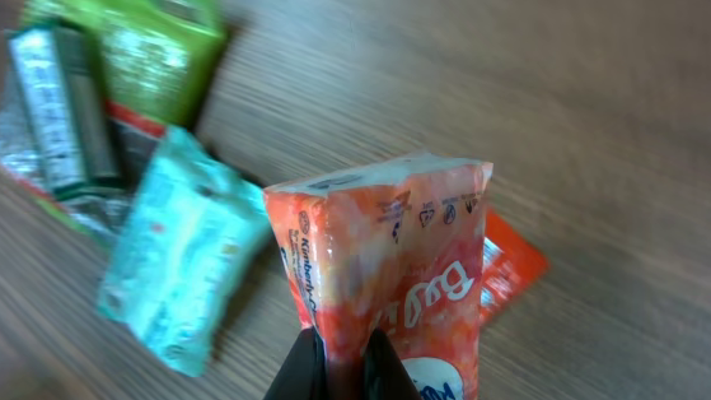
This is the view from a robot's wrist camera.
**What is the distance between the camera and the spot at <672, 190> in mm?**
157

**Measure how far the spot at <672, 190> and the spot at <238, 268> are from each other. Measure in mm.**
190

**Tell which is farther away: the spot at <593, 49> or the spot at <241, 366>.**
spot at <241, 366>

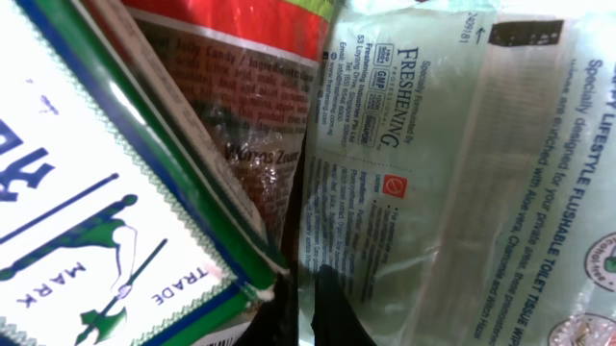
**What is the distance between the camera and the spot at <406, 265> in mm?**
92

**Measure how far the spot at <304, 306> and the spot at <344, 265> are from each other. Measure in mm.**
19

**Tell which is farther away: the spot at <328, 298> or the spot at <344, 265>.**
spot at <344, 265>

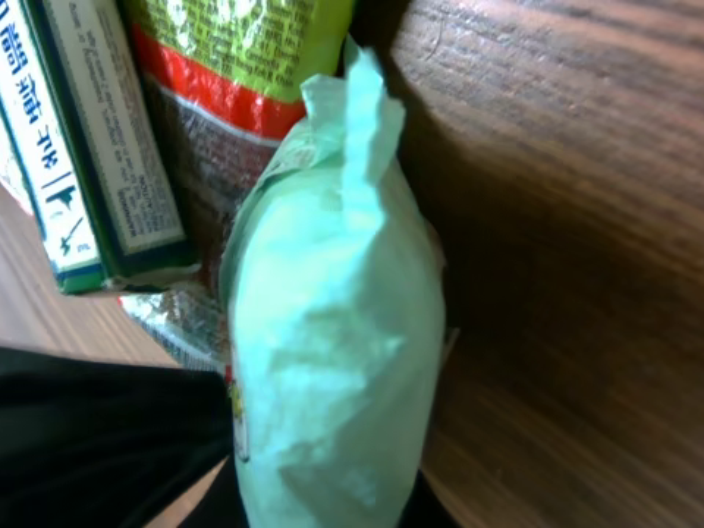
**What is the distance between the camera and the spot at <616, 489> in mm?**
85

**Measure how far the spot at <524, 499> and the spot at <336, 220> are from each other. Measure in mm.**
51

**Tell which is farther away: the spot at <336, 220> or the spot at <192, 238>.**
spot at <192, 238>

